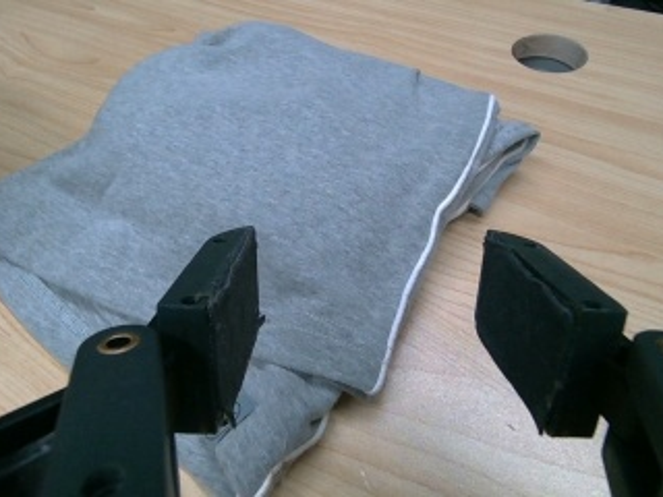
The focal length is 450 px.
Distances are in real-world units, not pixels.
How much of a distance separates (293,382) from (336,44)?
262 millimetres

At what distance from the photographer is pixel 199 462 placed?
163mm

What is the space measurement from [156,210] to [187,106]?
0.061m

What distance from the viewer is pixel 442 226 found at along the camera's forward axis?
0.644 ft

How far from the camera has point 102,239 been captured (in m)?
0.218

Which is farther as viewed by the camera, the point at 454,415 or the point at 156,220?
the point at 156,220

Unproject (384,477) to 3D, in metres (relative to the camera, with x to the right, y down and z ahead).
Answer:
(0.019, 0.081, 0.158)

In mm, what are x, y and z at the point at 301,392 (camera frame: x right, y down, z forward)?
(-11, 52, 161)

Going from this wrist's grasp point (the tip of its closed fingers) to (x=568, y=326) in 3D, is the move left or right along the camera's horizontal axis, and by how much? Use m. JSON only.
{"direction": "right", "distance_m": 0.029}

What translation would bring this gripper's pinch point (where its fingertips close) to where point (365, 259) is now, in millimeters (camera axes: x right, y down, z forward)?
(5, -4, 72)

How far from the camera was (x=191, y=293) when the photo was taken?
0.247ft

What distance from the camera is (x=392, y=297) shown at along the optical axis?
7.13 inches

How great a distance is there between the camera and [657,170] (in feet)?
0.774

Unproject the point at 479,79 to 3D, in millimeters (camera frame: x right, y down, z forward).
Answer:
(97, -111, 295)

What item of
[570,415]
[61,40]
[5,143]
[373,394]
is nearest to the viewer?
[570,415]

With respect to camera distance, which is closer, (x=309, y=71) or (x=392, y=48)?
(x=309, y=71)

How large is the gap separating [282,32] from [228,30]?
0.041 m

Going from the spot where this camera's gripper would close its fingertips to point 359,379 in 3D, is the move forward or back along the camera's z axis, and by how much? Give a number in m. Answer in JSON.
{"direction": "forward", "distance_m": 0.050}

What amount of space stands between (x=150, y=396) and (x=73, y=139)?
0.933 ft

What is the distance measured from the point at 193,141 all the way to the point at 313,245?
3.41 inches

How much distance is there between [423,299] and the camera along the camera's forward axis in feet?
0.655

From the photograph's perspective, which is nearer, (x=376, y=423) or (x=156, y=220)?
(x=376, y=423)

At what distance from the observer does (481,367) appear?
0.180 m

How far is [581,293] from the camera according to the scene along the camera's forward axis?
0.075 m

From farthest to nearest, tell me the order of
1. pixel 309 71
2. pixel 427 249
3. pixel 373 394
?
pixel 309 71, pixel 427 249, pixel 373 394

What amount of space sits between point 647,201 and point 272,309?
7.60 inches

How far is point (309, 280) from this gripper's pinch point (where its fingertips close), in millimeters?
68
